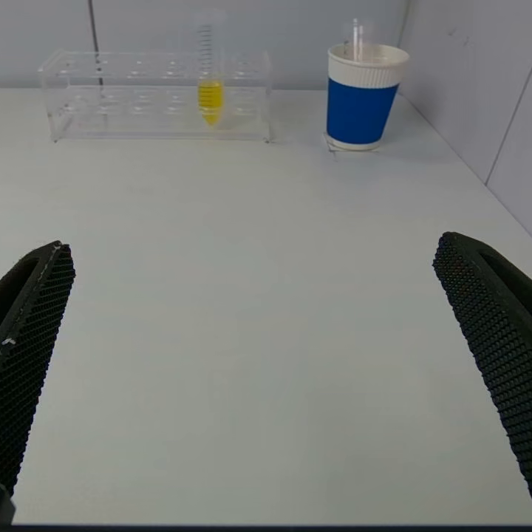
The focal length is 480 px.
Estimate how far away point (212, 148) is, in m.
0.505
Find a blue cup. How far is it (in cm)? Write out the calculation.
Position in the image: (363, 80)
Endpoints: (366, 149), (369, 44)
Size in the image = sqrt((369 - 366)^2 + (149 - 44)^2) = 105 px
Actual size: about 10.7 cm
Depth = focal length * actual size / size in the image = 480 * 10.7 / 105 = 48.9 cm
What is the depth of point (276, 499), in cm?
21.6
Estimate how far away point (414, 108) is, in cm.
60.5
